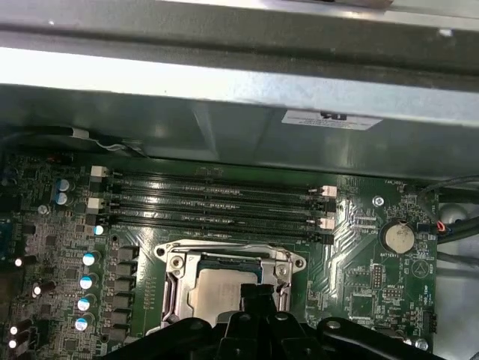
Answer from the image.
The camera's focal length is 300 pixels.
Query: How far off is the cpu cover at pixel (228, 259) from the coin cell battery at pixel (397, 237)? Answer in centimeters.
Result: 11.4 cm
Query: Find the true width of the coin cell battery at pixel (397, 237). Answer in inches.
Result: 0.9 in
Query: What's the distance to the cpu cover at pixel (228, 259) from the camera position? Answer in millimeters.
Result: 197 mm
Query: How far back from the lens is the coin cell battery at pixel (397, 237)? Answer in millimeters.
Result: 199 mm
